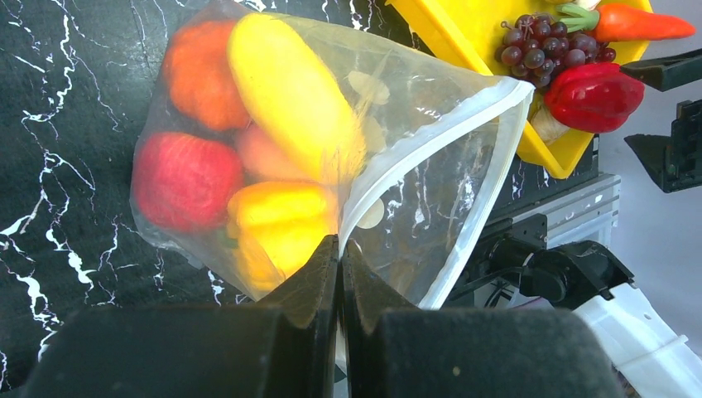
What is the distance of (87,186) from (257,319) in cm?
31.5

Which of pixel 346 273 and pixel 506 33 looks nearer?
pixel 346 273

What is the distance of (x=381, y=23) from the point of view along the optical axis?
359 millimetres

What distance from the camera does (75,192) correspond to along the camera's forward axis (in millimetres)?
277

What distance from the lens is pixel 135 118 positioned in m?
0.28

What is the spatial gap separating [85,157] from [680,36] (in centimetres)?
66.7

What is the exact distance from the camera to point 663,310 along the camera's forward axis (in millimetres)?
605

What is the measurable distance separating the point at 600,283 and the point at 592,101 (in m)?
0.20

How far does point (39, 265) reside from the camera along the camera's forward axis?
27.7cm

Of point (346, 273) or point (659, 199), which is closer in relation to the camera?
point (346, 273)

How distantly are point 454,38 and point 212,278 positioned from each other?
1.047 ft

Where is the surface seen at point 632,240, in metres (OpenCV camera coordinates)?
(0.507, 0.068, 0.623)

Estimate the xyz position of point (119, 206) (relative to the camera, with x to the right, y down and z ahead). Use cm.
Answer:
(-18.6, 0.3, 29.3)

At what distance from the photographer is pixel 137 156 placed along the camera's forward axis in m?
0.27

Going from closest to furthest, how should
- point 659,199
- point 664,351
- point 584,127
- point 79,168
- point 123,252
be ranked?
point 79,168
point 123,252
point 664,351
point 584,127
point 659,199

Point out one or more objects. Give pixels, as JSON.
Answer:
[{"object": "zipper", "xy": [431, 142]}]

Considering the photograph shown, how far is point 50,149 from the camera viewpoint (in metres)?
0.26

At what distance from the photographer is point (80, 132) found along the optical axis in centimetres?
27.0
